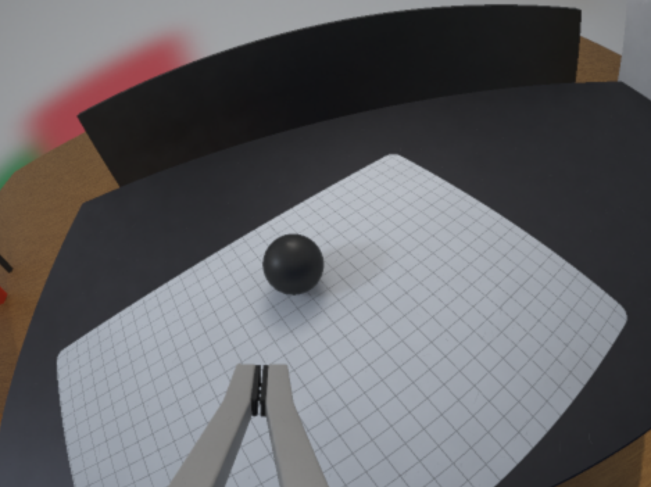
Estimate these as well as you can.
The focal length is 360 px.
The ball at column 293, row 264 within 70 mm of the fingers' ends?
No.

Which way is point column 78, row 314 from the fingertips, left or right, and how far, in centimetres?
Left 26.1 cm.

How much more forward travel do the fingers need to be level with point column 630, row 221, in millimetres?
Approximately 145 mm.

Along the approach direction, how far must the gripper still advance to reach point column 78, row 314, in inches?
Approximately 9.6 in.

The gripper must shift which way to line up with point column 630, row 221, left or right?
Right.

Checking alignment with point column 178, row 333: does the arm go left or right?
Left.

